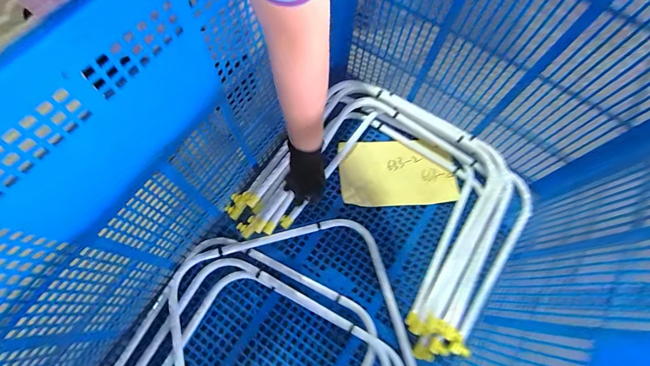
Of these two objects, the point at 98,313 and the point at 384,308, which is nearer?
the point at 98,313

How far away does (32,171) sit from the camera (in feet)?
1.058

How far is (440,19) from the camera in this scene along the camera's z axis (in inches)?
23.51

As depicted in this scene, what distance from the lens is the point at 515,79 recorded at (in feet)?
1.950

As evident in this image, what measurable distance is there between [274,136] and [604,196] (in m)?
0.669

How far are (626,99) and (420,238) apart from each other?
0.437 meters

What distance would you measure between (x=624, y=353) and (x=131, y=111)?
2.153 feet

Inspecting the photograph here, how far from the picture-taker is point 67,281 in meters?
0.462

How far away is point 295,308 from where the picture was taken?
69.1cm

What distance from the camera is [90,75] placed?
322mm

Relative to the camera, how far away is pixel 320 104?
0.404 metres

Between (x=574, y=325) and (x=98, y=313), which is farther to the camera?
(x=98, y=313)

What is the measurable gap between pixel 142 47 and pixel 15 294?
0.338 m

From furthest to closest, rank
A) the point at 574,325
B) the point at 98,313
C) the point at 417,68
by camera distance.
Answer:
the point at 417,68
the point at 98,313
the point at 574,325

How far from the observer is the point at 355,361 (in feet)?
2.172

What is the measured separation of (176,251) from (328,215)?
1.101 ft

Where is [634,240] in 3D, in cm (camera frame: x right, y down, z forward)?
(46.0, 8.5, 48.4)

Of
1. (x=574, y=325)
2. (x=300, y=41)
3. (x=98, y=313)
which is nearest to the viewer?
(x=300, y=41)

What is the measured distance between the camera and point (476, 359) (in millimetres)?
629

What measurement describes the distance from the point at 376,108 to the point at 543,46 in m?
0.382

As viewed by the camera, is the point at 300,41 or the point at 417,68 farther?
the point at 417,68

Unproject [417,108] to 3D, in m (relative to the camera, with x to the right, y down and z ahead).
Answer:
(0.226, -0.182, 0.800)

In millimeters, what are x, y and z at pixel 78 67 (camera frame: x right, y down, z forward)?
(-233, -109, 308)
